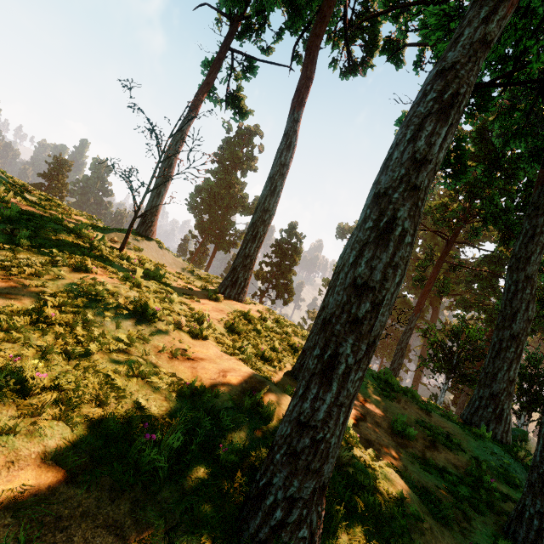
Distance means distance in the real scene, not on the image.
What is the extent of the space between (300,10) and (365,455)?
22534mm

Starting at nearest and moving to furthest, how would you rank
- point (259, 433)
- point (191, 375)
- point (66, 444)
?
1. point (66, 444)
2. point (259, 433)
3. point (191, 375)

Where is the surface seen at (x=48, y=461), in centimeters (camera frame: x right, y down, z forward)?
(-215, 181, 261)

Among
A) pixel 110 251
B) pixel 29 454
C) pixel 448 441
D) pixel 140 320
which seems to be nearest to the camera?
pixel 29 454

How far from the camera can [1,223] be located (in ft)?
23.0

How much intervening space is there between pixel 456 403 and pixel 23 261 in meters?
53.9

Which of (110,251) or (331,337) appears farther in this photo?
(110,251)

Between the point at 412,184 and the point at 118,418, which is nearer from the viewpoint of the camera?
the point at 412,184

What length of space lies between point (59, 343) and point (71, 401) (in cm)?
112

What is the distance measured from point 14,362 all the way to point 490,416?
14.6 m

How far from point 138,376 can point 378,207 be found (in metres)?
4.14

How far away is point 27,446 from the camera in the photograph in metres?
2.64

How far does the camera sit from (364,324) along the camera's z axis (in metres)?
2.58

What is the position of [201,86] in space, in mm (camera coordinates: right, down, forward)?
(-4226, -11192, 16391)

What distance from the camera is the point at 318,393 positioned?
8.63ft

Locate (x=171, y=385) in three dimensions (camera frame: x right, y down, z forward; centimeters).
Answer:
(-159, 179, 428)

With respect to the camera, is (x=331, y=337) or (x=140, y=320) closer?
(x=331, y=337)

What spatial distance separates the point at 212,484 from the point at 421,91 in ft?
16.1

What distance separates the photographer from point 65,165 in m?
58.4

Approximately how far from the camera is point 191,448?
3.08 meters

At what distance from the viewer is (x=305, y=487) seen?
8.34 ft

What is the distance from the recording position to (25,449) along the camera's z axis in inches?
103

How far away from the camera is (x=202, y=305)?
1048cm
